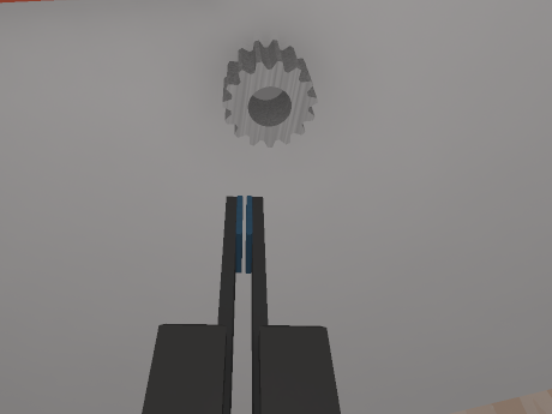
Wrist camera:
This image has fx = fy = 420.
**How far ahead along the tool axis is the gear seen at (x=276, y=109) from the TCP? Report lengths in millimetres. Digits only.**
51

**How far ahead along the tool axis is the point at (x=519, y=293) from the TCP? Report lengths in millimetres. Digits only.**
62

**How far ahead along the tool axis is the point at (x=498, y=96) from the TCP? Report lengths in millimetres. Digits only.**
64

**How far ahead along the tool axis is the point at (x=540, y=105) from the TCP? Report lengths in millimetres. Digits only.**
64

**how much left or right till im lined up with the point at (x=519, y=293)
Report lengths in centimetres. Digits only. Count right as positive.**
16

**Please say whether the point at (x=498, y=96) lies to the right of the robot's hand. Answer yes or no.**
Yes.

